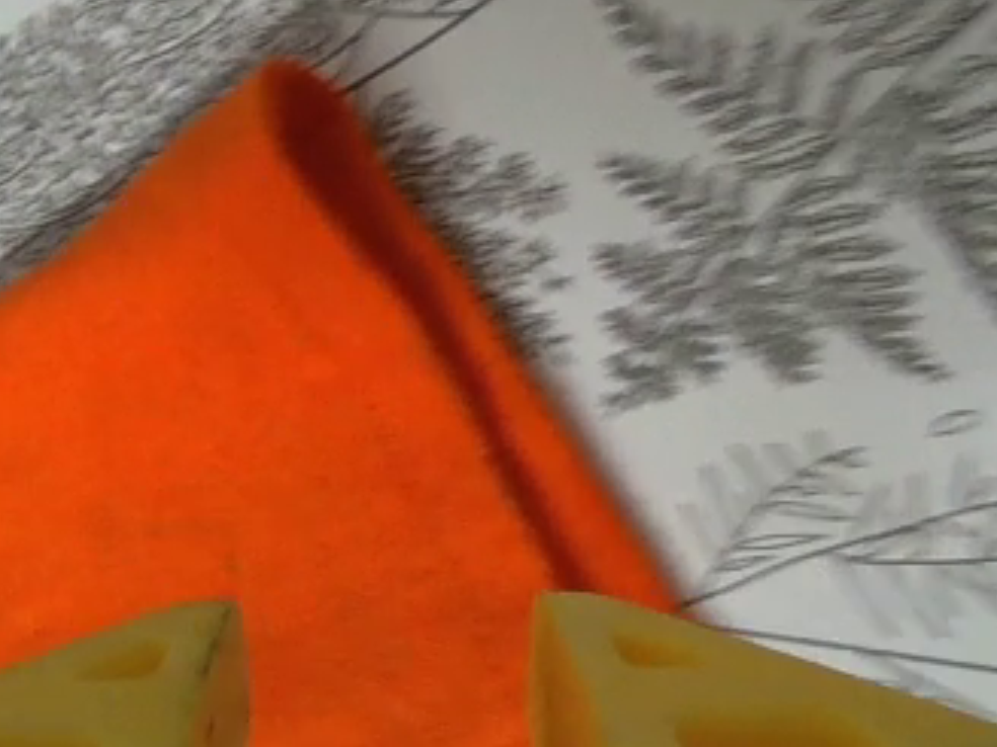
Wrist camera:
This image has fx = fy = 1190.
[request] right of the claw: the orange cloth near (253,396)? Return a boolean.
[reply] false
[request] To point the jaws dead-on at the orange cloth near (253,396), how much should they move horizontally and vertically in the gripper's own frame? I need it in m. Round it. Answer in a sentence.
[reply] The in-plane displacement from the gripper axis to the orange cloth near (253,396) amounts to 0.02m to the left and 0.03m down.
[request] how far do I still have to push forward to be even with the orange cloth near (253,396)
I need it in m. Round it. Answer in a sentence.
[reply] The forward offset of the orange cloth near (253,396) from the gripper's fingertips along the approach axis is 0.08m.
